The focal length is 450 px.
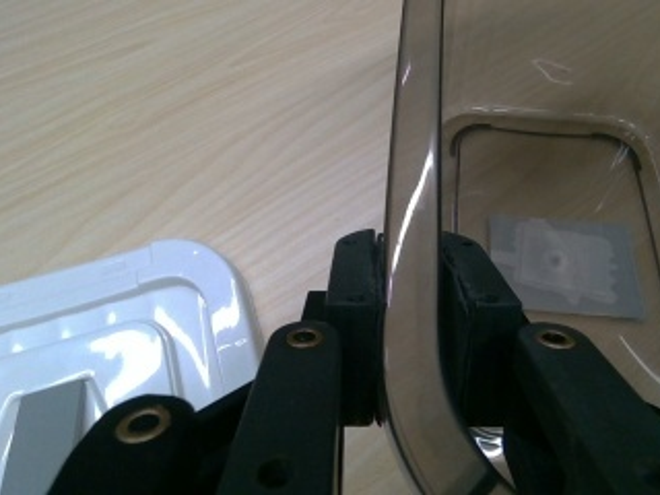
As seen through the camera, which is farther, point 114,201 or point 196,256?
point 114,201

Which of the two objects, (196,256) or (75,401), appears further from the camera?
(196,256)

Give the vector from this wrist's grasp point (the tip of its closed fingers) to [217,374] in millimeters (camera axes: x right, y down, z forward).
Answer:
(-67, 47, 85)

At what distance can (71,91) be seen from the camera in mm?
299

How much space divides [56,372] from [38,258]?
6.9 centimetres

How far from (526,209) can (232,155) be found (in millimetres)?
167

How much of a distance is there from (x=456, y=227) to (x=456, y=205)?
1.4 centimetres

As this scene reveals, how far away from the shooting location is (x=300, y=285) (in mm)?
221

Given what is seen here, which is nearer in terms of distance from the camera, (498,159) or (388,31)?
(498,159)

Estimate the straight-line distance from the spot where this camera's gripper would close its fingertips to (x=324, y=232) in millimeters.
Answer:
125

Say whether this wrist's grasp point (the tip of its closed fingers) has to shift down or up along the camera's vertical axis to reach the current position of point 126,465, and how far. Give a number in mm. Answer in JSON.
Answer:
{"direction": "down", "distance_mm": 18}

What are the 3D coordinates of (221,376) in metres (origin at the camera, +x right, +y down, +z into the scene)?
(-0.046, 0.055, 0.197)

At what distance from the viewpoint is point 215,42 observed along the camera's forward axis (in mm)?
311

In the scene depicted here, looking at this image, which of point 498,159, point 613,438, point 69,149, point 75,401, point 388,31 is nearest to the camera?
point 613,438

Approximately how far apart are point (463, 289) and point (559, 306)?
0.495 ft

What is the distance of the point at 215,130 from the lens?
0.896 feet

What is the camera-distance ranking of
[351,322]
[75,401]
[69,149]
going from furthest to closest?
[69,149]
[75,401]
[351,322]

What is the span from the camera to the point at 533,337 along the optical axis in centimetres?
6.9

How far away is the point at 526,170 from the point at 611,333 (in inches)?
3.82

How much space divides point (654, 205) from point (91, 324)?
28.9 centimetres

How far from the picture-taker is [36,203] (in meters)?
0.258

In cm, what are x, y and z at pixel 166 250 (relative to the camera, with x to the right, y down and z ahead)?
(-7.9, 0.2, 22.5)

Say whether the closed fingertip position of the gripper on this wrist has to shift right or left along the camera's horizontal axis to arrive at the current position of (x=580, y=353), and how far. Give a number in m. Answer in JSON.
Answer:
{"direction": "right", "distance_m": 0.019}

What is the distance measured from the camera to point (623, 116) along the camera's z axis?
0.251m

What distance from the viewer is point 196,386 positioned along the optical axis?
0.197 meters

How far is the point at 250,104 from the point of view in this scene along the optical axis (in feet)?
0.923

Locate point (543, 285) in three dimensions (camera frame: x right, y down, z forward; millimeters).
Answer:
(104, 19, 209)
